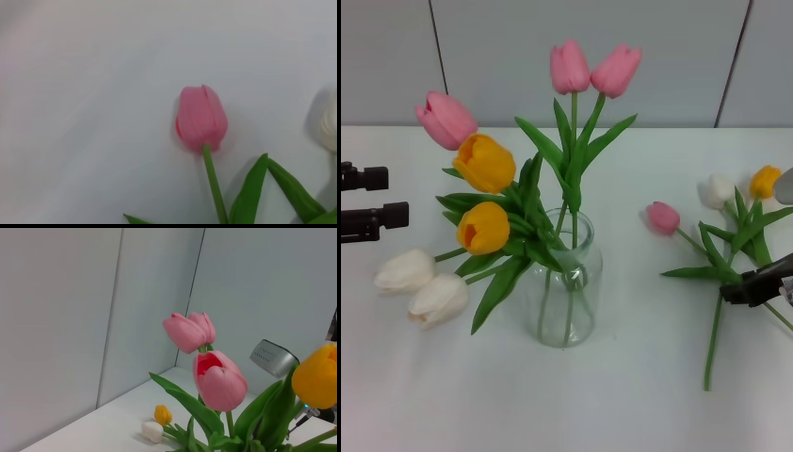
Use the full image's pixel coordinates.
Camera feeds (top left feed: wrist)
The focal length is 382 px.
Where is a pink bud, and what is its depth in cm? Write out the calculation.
Location: (201, 117)
Opposite edges: (192, 86), (206, 144)
Apparent size = √((206 − 192)² + (144 − 86)²) = 60 px
Actual size ≈ 4.0 cm
Distance from the camera = focal length × actual size / apparent size = 382 × 4.0 / 60 = 25.5 cm
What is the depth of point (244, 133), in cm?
26.5
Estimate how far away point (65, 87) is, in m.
0.289
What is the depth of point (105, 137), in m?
0.271
